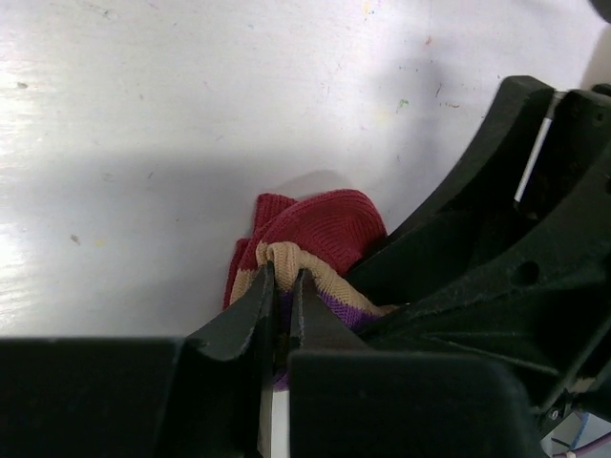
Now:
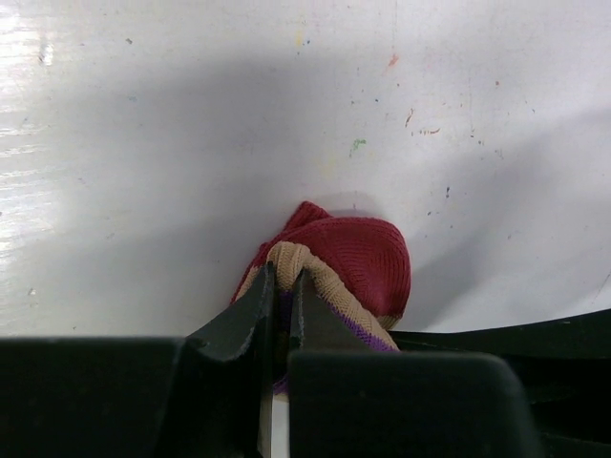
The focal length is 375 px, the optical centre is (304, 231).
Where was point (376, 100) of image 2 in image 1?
[416, 70]
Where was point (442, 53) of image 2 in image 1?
[461, 43]
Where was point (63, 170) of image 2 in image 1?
[192, 73]
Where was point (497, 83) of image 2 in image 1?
[498, 76]
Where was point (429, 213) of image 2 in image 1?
hidden
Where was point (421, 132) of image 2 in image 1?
[446, 104]
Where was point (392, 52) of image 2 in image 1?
[428, 34]
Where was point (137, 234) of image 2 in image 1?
[238, 144]
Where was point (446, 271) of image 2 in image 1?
hidden
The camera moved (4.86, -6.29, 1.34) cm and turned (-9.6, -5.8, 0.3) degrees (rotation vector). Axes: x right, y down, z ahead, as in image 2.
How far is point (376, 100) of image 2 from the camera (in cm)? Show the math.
Same point in image 1: (416, 70)
Lens distortion: small
Corrected for the turn = (416, 70) rotated by (9.6, 5.8, -0.3) degrees = (471, -20)
Shift in y = -20 − 100 = -120 px
Pixels from centre = -20 − 231 = -251 px
Depth = (focal length × move down − pixels from centre × move ahead) ÷ shift = (375 × (-6.29) − (-251) × 1.34) ÷ (-120) = (-2358.75 − (-336.34)) ÷ (-120) = -2022.41 ÷ (-120) = 16.9 cm
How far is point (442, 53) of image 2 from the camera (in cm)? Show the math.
Same point in image 1: (461, 43)
Lens distortion: small
Corrected for the turn = (461, 43) rotated by (9.6, 5.8, -0.3) degrees = (528, -58)
Shift in y = -58 − 53 = -111 px
Pixels from centre = -58 − 231 = -289 px
Depth = (focal length × move down − pixels from centre × move ahead) ÷ shift = (375 × (-6.29) − (-289) × 1.34) ÷ (-111) = (-2358.75 − (-387.26)) ÷ (-111) = -1971.49 ÷ (-111) = 17.8 cm
